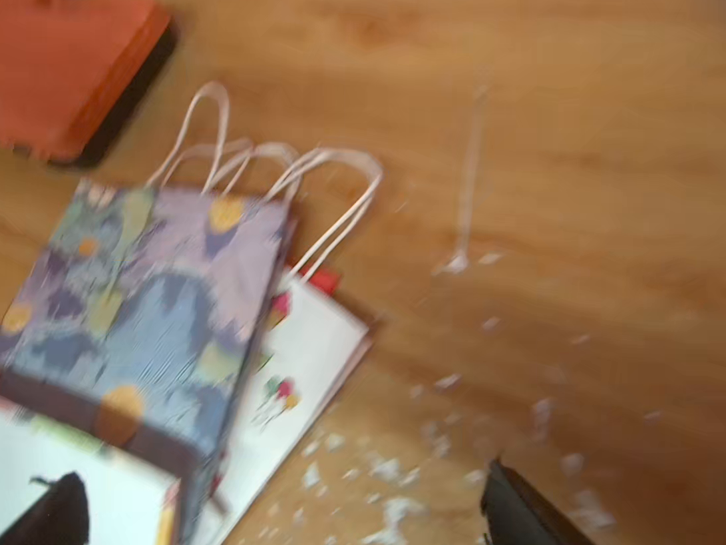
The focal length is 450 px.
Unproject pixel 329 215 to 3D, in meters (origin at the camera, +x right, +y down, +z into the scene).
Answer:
(-0.029, -0.043, 0.354)

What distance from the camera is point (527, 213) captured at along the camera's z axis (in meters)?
0.335

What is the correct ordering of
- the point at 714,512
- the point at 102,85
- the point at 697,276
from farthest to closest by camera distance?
the point at 102,85, the point at 697,276, the point at 714,512

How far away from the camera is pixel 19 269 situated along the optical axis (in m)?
0.373

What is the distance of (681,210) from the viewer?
32.4 centimetres

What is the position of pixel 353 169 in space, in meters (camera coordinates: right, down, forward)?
(-0.011, -0.080, 0.369)

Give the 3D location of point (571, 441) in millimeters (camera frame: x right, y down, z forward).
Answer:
(112, 85, 277)

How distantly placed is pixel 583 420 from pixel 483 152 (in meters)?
0.185

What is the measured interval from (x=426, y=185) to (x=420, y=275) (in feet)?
0.233

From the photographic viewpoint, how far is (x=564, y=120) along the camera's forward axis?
36.3 centimetres

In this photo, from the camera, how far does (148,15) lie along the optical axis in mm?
416

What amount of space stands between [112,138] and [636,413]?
0.477m

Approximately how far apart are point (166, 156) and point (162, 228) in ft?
0.331

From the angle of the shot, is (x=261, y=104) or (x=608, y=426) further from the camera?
(x=261, y=104)

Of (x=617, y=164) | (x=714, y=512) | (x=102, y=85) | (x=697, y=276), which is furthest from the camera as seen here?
(x=102, y=85)

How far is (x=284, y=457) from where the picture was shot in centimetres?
27.6

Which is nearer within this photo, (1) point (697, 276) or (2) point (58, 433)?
(2) point (58, 433)

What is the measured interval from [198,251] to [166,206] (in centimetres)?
5.3

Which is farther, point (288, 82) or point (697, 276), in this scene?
point (288, 82)

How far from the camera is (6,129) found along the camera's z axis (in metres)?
0.384

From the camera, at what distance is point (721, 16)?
1.259ft

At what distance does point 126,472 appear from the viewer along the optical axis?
247 mm

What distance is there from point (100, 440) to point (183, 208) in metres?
0.168
